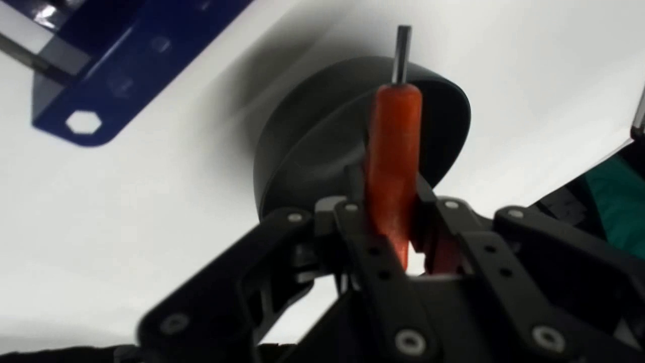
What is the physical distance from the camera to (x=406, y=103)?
0.444 feet

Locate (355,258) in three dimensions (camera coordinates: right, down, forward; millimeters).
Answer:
(8, 19, 95)

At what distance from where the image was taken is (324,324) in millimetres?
81

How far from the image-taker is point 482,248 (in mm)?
98

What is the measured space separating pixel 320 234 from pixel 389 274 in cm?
3.9

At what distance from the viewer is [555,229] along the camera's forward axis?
11.4 centimetres

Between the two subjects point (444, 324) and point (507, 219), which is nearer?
point (444, 324)

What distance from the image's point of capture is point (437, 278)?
0.312ft

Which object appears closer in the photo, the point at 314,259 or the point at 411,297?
the point at 411,297

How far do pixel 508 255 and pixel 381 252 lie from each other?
32 mm

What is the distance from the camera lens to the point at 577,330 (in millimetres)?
74

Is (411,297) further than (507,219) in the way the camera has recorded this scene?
No

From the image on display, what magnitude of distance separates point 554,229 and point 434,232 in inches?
1.43

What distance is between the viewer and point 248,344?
0.262 feet

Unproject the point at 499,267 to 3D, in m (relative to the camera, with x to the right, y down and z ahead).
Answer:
(0.043, 0.021, 0.091)

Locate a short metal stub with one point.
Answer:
(401, 54)

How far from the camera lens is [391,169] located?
13.9 centimetres

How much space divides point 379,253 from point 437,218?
38mm
